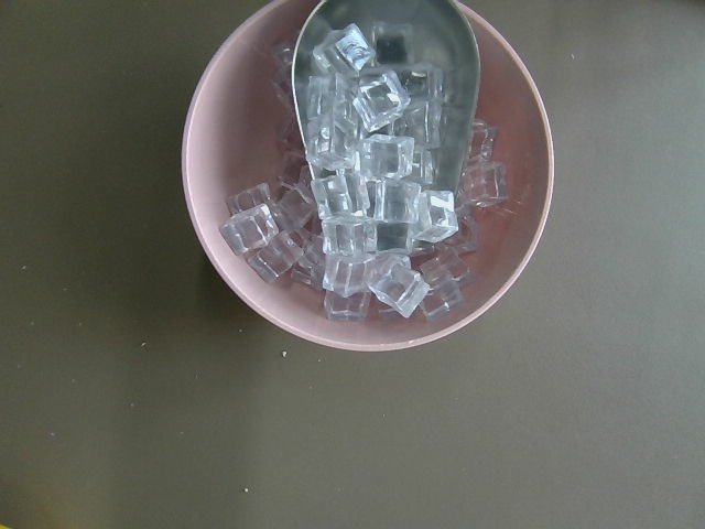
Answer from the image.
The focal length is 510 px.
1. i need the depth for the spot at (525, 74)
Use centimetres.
27.6 centimetres
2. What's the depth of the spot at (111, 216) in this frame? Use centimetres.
35.9 centimetres
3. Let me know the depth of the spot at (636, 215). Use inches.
15.0 inches
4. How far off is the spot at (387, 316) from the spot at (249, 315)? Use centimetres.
10.7 centimetres
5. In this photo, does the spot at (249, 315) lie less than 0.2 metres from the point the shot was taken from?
nope
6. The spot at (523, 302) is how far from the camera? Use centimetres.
37.5 centimetres
